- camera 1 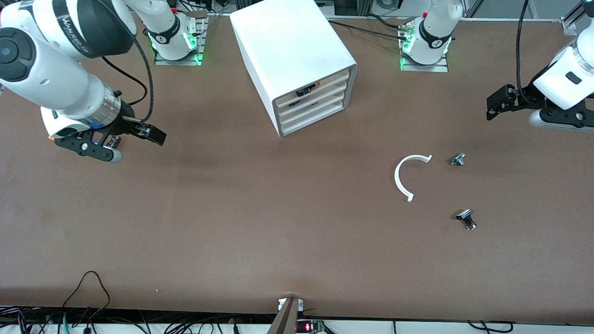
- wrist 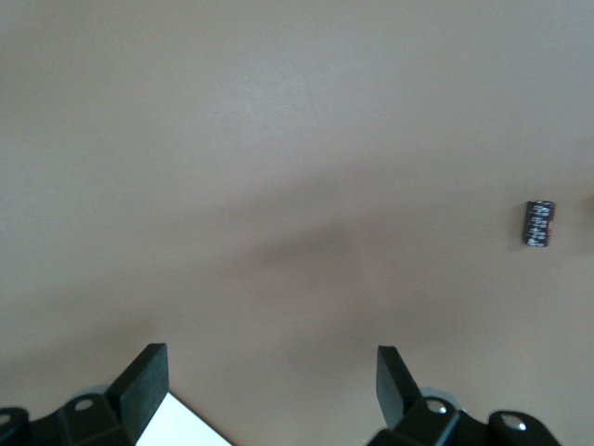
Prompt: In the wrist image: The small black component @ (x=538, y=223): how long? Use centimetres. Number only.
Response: 6.3

